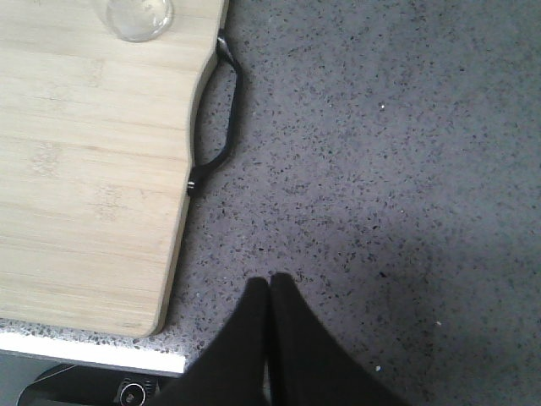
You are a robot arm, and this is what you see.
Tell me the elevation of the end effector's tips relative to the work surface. 0.123 m.
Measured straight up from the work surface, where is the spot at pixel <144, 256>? 0.019 m.
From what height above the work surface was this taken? 0.244 m.
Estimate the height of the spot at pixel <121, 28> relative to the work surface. 0.018 m.
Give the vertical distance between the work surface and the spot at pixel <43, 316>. 0.018 m.
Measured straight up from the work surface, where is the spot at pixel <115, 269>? 0.019 m.
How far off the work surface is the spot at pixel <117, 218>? 0.019 m.
